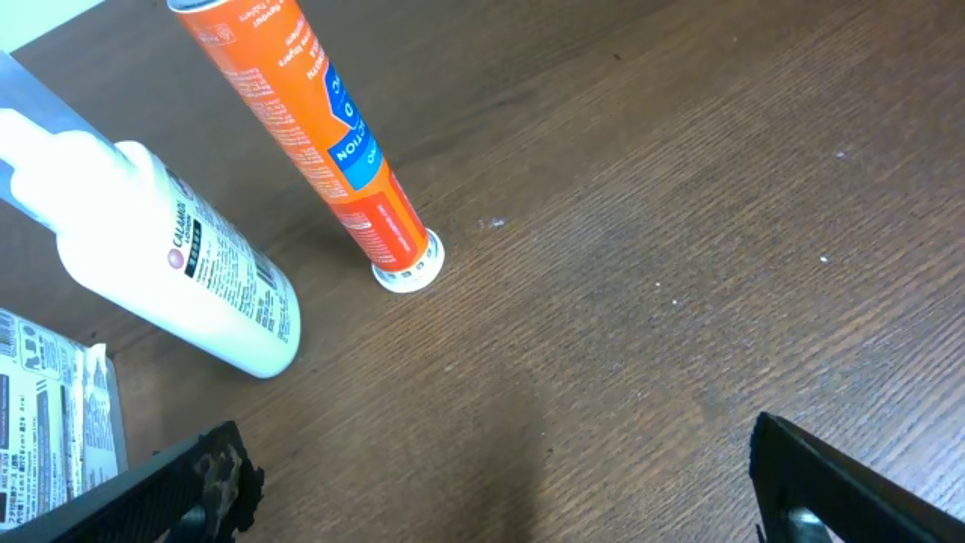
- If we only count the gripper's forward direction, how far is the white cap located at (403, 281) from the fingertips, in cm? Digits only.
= 12.8
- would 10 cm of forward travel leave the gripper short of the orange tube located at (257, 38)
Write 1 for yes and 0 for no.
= 0
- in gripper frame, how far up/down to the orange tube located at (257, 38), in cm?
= up 7.3
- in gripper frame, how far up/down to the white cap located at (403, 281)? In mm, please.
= down 26
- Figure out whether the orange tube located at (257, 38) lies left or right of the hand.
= left
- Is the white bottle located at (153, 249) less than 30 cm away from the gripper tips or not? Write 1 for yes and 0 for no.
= 1
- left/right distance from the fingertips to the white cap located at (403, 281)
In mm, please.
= left 35
